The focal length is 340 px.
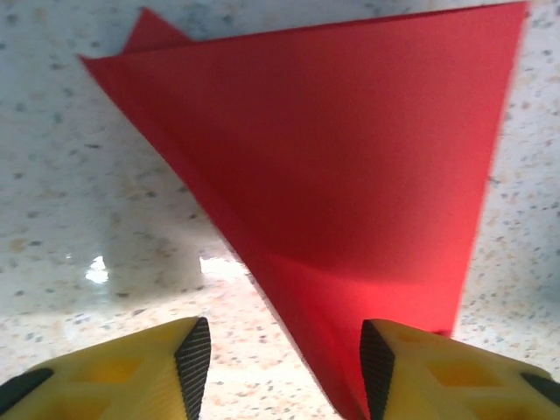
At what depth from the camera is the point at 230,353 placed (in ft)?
0.391

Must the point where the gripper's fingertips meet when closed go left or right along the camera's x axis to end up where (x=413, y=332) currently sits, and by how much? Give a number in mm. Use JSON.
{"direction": "right", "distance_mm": 30}

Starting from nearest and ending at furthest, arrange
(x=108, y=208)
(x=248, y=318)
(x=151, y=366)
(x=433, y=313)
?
(x=151, y=366), (x=108, y=208), (x=248, y=318), (x=433, y=313)

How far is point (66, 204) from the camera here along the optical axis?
0.087m

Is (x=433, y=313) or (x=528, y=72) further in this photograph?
(x=433, y=313)

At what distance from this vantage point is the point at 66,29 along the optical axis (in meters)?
0.073

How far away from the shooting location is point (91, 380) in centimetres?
6.3

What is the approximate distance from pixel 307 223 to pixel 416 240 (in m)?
0.043

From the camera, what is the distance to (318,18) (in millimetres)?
86

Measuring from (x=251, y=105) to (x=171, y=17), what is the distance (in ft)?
0.088

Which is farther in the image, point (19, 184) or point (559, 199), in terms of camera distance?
point (559, 199)

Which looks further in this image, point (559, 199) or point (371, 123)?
point (559, 199)

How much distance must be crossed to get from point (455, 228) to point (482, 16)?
0.068m

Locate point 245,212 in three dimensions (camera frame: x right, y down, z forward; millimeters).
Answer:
(-10, 1, 100)

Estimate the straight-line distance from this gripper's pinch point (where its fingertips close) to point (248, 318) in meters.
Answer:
0.026

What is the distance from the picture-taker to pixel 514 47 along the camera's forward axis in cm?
10.3

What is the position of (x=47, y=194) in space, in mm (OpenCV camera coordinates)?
(-58, -4, 84)

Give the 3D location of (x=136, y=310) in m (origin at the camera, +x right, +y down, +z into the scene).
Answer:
(-0.044, 0.031, 0.103)

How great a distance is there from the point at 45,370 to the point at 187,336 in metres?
0.027

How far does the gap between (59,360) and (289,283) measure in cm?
6.6

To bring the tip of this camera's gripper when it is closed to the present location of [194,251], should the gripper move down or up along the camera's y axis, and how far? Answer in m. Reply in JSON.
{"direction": "up", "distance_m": 0.022}

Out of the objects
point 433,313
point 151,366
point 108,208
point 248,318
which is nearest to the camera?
point 151,366

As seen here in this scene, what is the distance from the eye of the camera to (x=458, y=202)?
0.393 ft

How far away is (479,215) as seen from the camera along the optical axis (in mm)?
126

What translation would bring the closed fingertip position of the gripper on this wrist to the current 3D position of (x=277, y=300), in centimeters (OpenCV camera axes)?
(-0.2, -0.4, 2.1)

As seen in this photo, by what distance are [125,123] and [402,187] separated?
0.083 metres

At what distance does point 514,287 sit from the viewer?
0.487ft
